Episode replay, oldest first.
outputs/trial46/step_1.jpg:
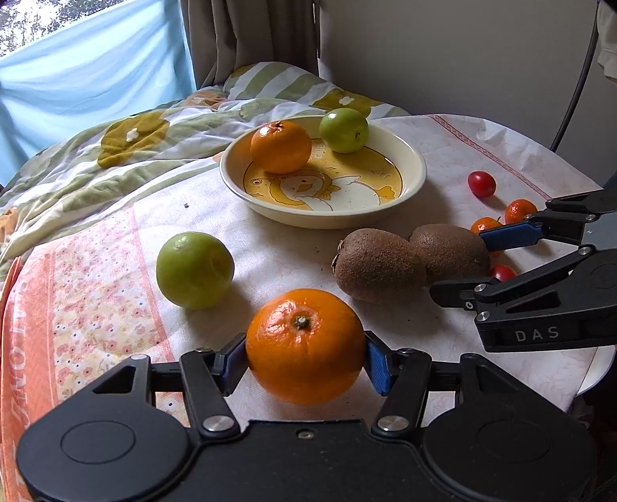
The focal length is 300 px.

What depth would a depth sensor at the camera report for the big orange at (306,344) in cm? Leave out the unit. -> 11.4
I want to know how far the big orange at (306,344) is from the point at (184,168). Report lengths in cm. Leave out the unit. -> 65.1
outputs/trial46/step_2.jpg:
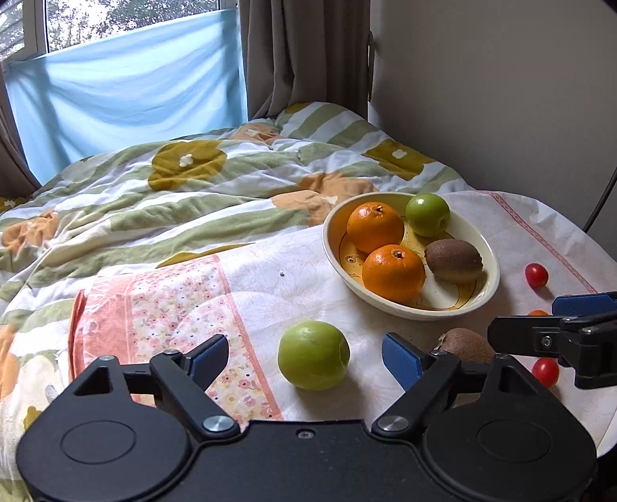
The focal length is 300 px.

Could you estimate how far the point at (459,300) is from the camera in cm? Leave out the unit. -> 27.7
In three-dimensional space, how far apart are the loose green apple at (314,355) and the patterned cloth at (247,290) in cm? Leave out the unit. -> 12.5
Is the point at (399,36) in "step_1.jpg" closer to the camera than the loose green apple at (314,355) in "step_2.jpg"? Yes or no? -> no
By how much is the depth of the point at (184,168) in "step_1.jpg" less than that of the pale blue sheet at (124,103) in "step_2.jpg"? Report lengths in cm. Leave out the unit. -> 42.4
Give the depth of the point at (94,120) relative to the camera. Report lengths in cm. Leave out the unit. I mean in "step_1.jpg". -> 104.0
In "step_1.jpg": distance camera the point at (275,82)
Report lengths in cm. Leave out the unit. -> 100.1
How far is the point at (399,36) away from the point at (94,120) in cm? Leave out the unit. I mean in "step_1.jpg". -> 138.6
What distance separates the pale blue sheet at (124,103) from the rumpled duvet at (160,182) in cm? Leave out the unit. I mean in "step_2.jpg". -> 70.2
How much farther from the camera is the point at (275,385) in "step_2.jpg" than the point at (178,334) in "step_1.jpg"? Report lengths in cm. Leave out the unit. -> 3.2
